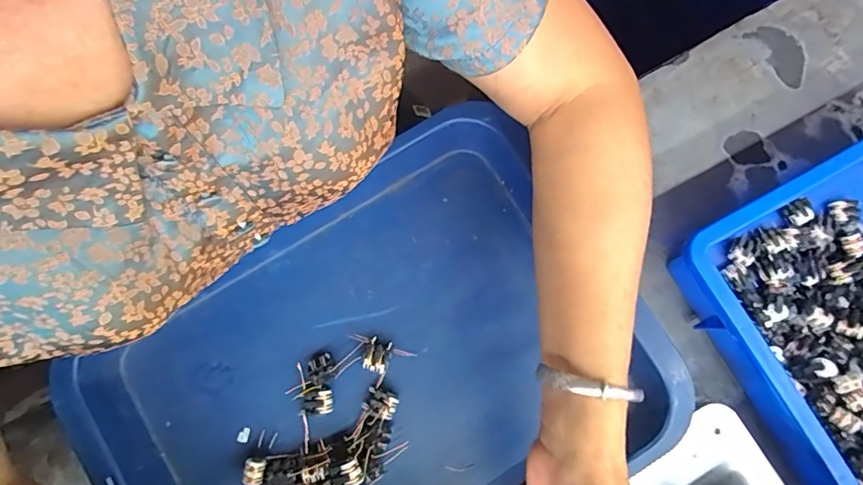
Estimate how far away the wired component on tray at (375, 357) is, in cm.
38.1
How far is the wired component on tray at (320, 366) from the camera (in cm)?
37.5
